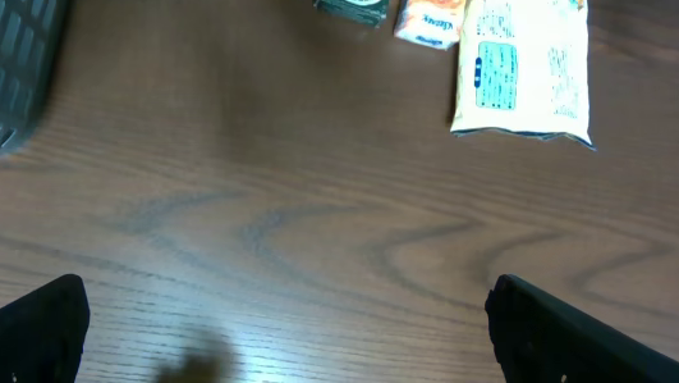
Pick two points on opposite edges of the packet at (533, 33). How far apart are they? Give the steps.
Real span: about 11.7 cm
Opposite edges: (462, 29), (587, 36)
Apparent span = sqrt((587 - 462)^2 + (36 - 29)^2) = 125 px
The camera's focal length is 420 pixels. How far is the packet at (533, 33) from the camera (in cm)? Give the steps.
Depth = focal length * real span / apparent span = 420 * 11.7 / 125 = 39.3 cm
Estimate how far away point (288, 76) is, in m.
0.368
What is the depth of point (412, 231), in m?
0.363
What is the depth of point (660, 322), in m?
0.379
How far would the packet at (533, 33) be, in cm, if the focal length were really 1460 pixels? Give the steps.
Depth = focal length * real span / apparent span = 1460 * 11.7 / 125 = 136.7 cm
